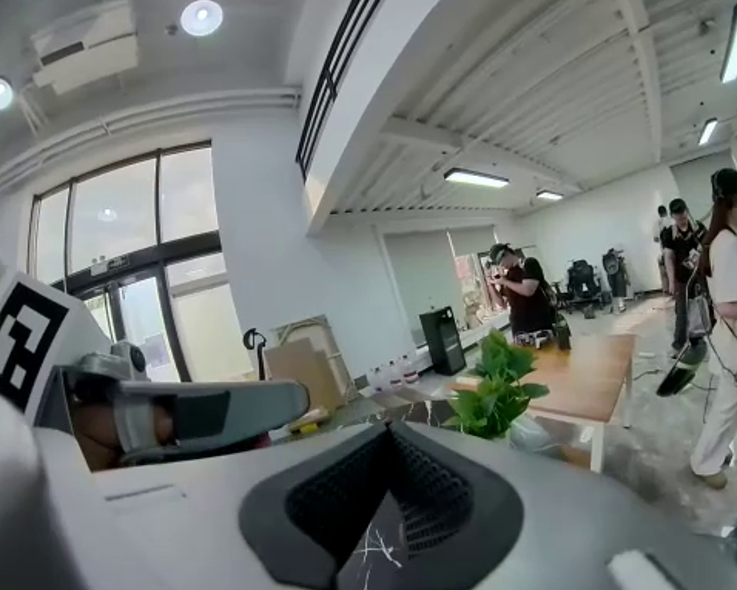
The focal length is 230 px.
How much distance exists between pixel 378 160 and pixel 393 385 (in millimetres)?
2995

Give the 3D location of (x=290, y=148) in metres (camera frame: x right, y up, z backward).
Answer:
(-1.275, 2.338, -3.399)

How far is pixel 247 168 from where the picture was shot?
3.107 meters

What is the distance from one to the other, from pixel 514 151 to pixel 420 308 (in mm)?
2862

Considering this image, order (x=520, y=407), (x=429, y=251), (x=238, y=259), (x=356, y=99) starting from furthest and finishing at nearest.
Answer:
(x=429, y=251), (x=238, y=259), (x=356, y=99), (x=520, y=407)

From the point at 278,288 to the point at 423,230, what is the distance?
9.407 feet

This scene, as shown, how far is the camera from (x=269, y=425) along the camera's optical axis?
0.117 metres

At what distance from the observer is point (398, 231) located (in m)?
4.120

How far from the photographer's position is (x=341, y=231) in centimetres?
357.1

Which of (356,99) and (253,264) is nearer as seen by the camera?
(356,99)

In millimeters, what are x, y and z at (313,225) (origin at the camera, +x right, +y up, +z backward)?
(-731, 920, -3051)

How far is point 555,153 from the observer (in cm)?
259.3

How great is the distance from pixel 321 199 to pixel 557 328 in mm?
2444

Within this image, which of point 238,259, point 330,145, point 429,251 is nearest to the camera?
point 330,145

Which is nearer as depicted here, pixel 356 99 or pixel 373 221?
pixel 356 99

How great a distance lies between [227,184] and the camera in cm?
297.4

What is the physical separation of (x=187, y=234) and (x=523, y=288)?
4.106 metres

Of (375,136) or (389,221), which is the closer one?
(375,136)

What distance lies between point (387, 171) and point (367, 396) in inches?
115.49

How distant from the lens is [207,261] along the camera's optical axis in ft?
10.017

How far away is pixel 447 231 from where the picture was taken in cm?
473.4

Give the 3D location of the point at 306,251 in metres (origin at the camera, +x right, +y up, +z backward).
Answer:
(-0.890, 0.615, -3.295)

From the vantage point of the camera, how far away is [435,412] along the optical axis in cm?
70.9
